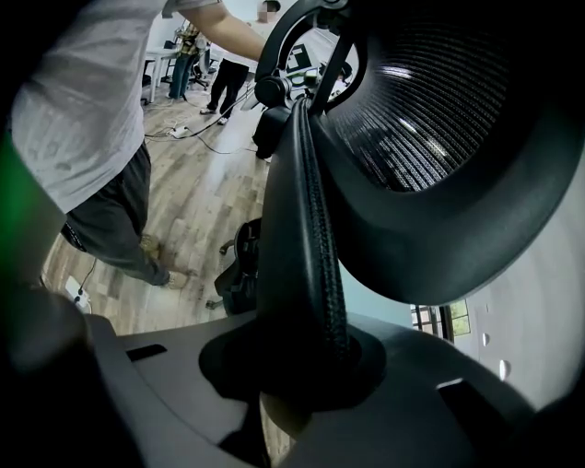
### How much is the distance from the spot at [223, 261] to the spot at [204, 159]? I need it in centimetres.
I get 121.3 centimeters.

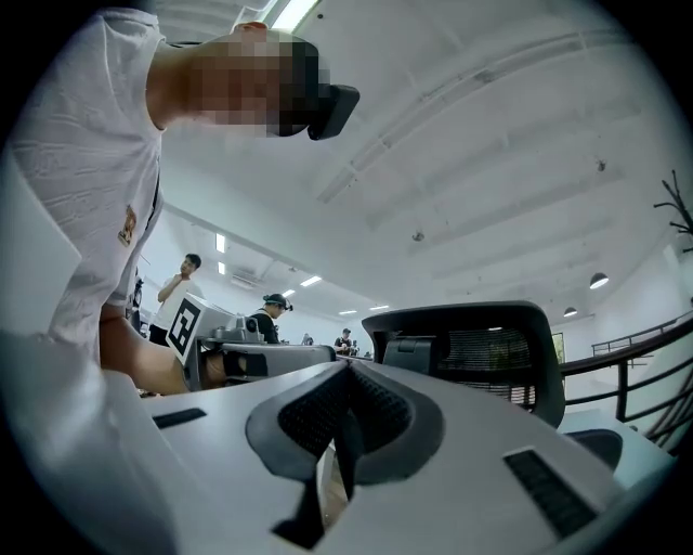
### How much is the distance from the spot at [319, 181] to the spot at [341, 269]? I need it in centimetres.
I get 183.8 centimeters.

